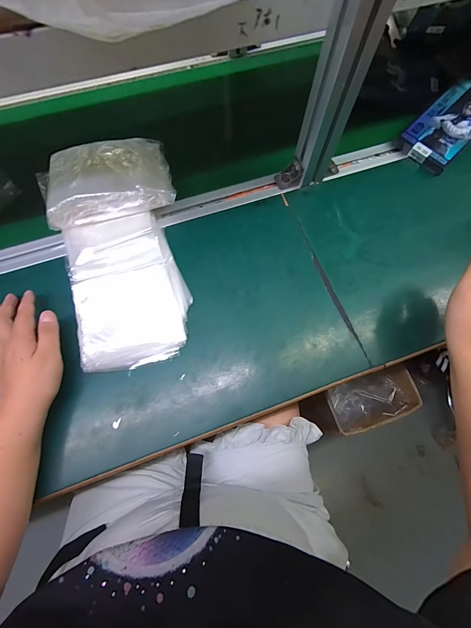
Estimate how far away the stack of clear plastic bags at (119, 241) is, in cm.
37.2
